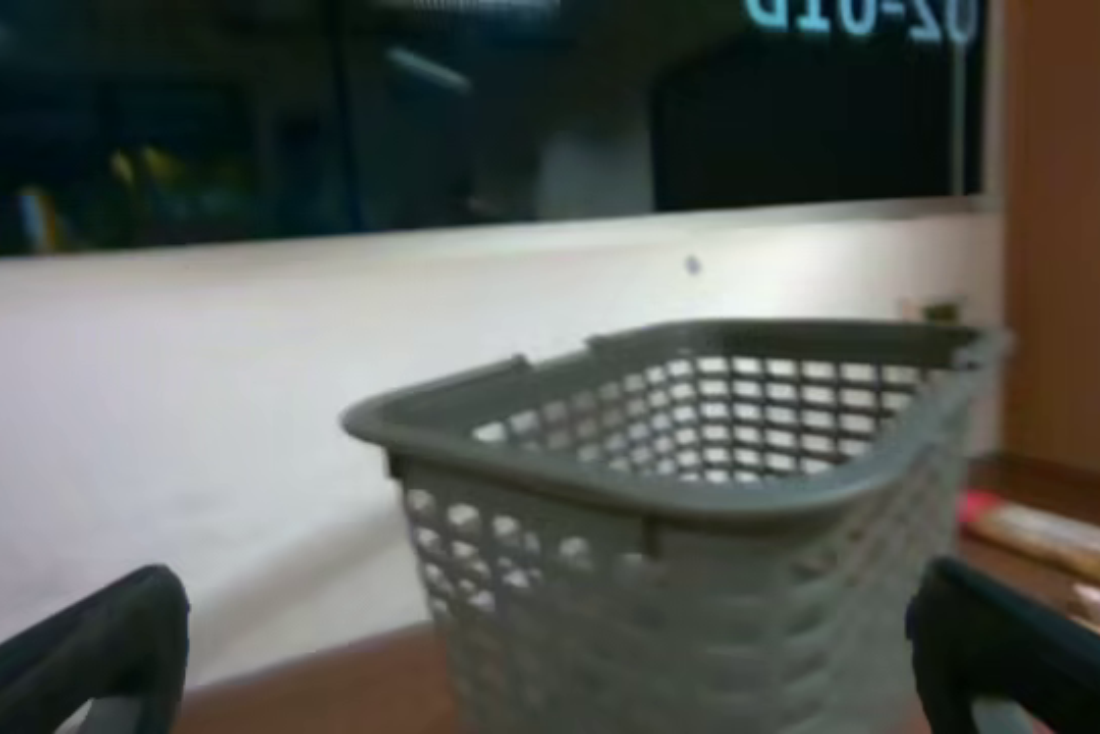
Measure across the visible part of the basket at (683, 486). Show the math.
True size ≈ 33.0 cm
Opposite edges: (410, 527), (954, 527)
Size in pixels = 954 − 410 = 544 px
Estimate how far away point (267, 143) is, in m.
0.568
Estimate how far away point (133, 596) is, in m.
0.082
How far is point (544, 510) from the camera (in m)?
0.286
